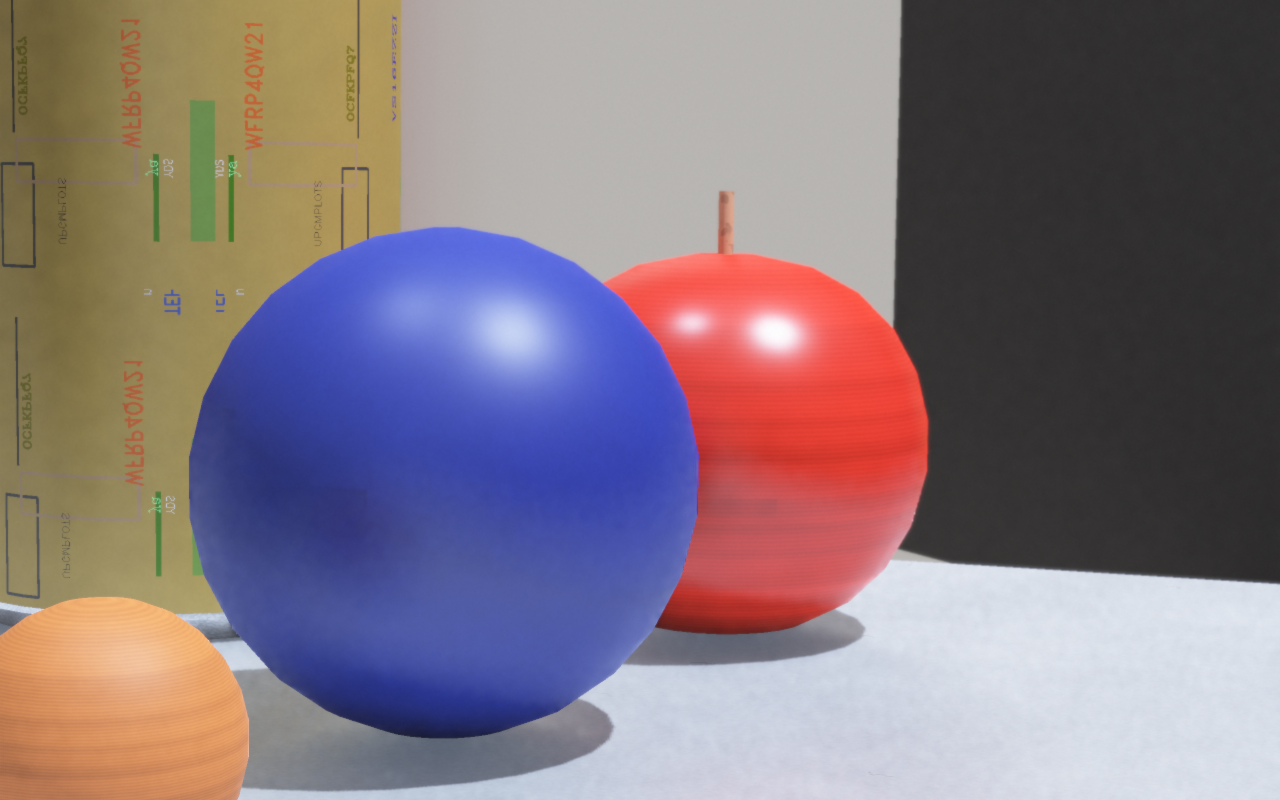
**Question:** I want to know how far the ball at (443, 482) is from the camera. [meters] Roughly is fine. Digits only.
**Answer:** 0.26

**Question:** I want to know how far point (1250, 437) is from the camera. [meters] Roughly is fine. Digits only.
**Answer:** 4.65

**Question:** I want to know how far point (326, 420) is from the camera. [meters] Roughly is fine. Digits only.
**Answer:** 0.27

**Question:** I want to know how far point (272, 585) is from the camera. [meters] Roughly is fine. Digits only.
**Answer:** 0.27

